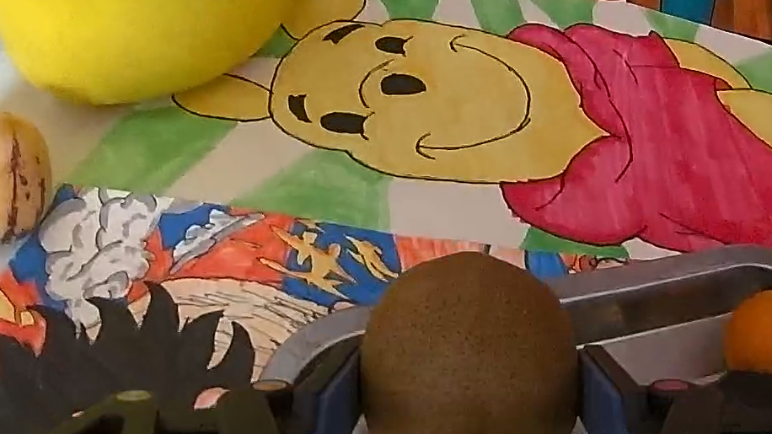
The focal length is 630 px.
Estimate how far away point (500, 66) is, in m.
0.346
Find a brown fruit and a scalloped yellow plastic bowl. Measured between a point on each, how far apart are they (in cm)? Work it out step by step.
Brown fruit: pixel (466, 345), depth ≈ 13.1 cm
Scalloped yellow plastic bowl: pixel (158, 18), depth ≈ 23.5 cm
Difference across the image ≈ 17.1 cm
Depth difference = 23.5 − 13.1 = 10.4 cm
Straight-line distance = √(difference across the image² + depth difference²) = √(17.1² + 10.4²) = 20.0 cm
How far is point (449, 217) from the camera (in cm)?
24.7
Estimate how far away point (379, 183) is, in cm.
25.9
